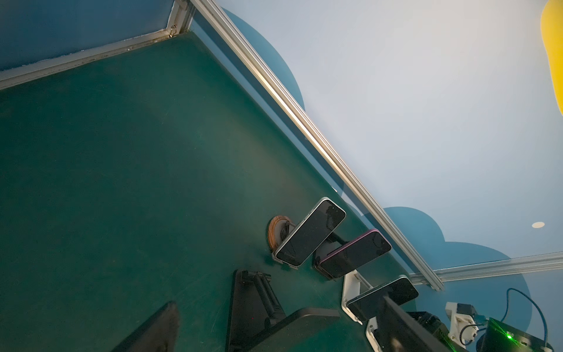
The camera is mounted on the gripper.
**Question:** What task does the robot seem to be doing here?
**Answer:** It seems to be handling phones and the stands that hold them.

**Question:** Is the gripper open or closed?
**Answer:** The gripper looks open, with its two dark fingers spread wide apart.

**Question:** How far back from the lens is the black stand seen at 252,304? A rough figure will do.
**Answer:** Approximately 315 millimeters.

**Question:** What's the range from the camera to the point at 406,76? A rough figure will do.
**Answer:** Approximately 417 millimeters.

**Question:** At what distance from the camera does the point at 200,218 appear? A rough figure will do.
**Answer:** Approximately 312 millimeters.

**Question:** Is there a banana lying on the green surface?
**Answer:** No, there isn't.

